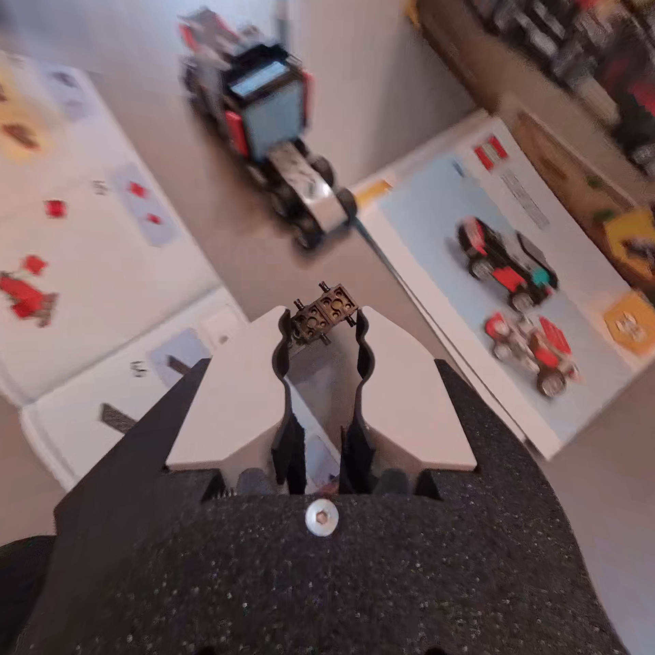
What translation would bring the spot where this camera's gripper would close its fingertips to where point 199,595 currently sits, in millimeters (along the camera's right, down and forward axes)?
(-17, 48, -104)

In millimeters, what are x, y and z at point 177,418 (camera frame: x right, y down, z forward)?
(-39, 24, 72)

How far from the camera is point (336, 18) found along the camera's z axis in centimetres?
19.3

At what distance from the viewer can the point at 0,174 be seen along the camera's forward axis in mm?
160

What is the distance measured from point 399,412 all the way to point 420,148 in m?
0.19

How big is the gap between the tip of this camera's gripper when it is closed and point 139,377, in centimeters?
11.2

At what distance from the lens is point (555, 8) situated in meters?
0.14

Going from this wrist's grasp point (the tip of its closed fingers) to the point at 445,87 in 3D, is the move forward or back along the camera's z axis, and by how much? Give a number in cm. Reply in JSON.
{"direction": "forward", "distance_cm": 5.2}

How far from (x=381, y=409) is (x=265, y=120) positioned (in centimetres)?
14.7

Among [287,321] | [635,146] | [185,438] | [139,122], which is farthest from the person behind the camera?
[139,122]

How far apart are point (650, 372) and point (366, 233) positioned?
0.22 meters

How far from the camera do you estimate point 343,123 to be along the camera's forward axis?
186 millimetres

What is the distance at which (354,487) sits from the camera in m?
0.16

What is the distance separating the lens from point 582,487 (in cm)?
17.7

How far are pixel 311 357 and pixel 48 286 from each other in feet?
0.51

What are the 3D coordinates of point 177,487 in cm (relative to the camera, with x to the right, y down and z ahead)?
(-3.2, 3.4, 5.8)

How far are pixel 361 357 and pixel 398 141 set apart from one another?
0.17 meters

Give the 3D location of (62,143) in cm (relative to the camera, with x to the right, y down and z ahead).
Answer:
(-16.0, -11.1, 16.6)

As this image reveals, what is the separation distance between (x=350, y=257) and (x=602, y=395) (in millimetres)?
189

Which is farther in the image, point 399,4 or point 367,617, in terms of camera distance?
point 399,4

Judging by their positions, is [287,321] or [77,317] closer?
[287,321]

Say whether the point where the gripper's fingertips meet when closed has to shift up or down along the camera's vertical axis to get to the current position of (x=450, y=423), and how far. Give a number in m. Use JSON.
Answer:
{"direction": "down", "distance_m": 0.034}

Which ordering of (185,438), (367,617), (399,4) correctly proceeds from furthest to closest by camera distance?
(399,4), (185,438), (367,617)

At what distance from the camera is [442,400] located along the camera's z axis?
7.9 centimetres

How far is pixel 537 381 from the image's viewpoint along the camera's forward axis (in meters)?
0.18

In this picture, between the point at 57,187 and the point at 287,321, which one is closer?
the point at 287,321

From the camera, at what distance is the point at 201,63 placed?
0.12m
